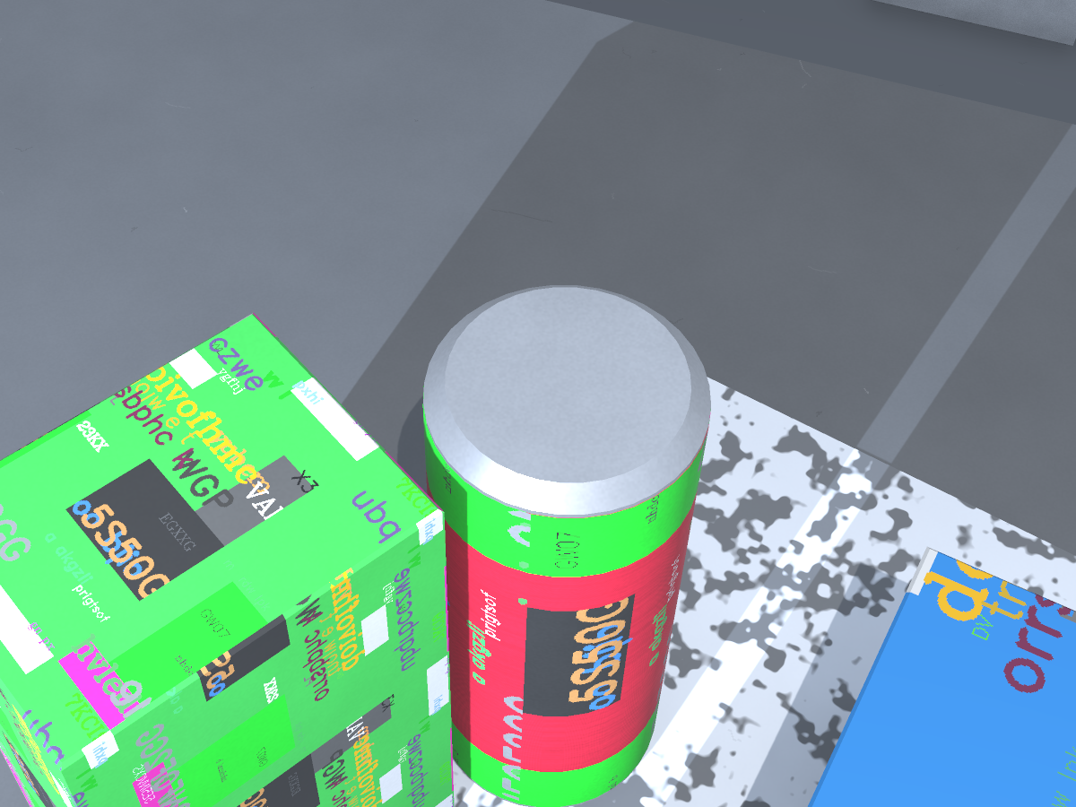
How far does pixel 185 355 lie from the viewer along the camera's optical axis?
0.32m

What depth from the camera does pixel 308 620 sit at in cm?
29.0

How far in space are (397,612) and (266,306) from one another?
0.660 ft

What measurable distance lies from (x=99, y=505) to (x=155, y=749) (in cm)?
4.4

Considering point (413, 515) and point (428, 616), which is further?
point (428, 616)

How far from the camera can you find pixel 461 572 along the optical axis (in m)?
0.33

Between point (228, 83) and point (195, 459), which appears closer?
point (195, 459)

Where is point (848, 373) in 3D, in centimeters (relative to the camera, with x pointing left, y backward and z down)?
(-8.8, -48.4, -0.9)

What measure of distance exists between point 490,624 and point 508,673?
0.058 ft

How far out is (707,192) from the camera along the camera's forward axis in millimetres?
525

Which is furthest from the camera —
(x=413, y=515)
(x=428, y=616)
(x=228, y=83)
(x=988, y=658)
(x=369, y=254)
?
(x=228, y=83)

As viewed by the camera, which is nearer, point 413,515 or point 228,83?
point 413,515

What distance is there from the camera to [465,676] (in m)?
0.36

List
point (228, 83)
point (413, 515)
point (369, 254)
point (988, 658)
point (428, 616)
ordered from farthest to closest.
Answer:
1. point (228, 83)
2. point (369, 254)
3. point (988, 658)
4. point (428, 616)
5. point (413, 515)

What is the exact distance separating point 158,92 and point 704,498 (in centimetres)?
22.6

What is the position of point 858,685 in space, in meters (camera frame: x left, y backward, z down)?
(-0.080, -0.424, 0.070)

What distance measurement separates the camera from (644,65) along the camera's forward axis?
1.834 ft

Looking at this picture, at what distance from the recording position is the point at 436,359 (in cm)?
31.6

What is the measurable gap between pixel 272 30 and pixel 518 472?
1.021 ft

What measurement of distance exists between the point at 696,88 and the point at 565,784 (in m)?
0.26

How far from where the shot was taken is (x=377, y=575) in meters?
0.30

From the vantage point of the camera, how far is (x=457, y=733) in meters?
0.39

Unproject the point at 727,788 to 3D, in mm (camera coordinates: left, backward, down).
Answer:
(-45, -407, 92)
